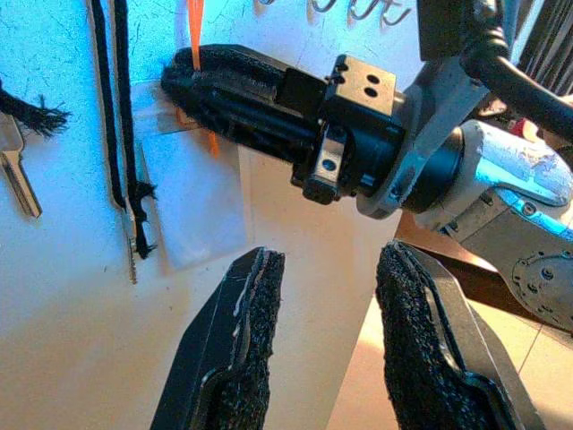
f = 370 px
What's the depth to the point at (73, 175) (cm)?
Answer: 15.2 cm
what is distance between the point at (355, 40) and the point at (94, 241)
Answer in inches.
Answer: 7.9 in
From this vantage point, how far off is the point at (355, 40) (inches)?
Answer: 9.6 in
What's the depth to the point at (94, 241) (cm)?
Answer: 17.2 cm
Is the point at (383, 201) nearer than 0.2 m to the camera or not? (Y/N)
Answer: Y
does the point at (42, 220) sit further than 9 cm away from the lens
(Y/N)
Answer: Y
